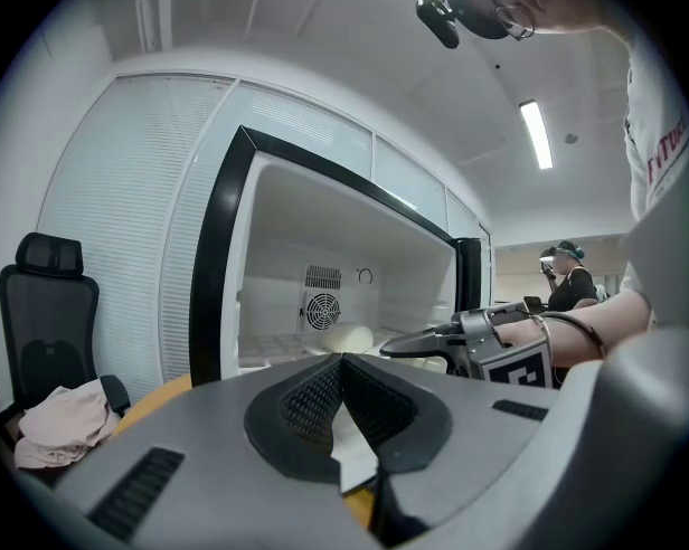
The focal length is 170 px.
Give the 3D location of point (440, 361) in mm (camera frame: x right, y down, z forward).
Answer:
(197, 179, 300)

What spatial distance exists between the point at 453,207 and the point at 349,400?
2.198 metres

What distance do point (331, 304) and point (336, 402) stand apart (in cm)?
27.9

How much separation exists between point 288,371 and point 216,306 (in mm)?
60

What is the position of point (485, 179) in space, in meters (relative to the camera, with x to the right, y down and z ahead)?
(2.353, -1.576, 2.094)

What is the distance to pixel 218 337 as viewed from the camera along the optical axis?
9.0 cm

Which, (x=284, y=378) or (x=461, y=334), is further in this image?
(x=461, y=334)

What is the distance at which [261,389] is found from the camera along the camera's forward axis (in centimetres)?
6.2

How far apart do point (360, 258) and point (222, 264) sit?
13.96 inches

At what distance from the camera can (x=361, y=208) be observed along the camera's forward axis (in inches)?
7.02

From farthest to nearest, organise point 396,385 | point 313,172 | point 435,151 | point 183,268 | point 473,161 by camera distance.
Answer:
point 473,161, point 435,151, point 183,268, point 313,172, point 396,385

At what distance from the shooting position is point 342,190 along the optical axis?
151 millimetres

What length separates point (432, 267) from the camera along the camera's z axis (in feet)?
1.112

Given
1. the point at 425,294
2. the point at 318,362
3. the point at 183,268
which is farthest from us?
the point at 183,268

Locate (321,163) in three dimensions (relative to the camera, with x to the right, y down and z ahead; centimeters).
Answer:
(-2.1, -10.1, 13.6)

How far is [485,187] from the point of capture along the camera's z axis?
221.8 centimetres

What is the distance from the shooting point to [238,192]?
97 millimetres

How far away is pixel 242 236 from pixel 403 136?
184.6 centimetres

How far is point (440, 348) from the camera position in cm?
17.4

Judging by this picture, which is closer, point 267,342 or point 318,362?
point 318,362

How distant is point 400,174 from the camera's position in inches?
47.55

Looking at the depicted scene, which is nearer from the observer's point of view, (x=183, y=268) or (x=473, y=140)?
(x=183, y=268)

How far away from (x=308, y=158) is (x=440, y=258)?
12.17 inches
